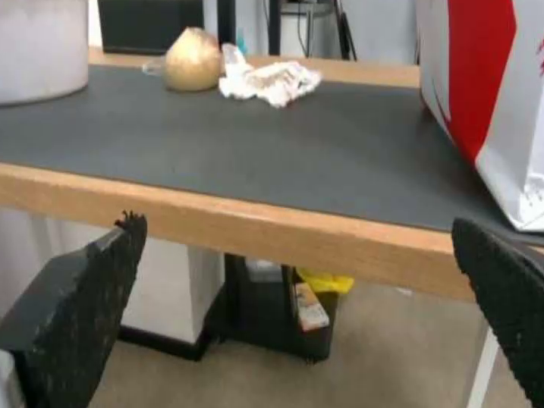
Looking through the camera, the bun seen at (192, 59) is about 503 mm away.
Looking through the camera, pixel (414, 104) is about 472 mm away.
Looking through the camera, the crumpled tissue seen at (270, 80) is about 491 mm away.
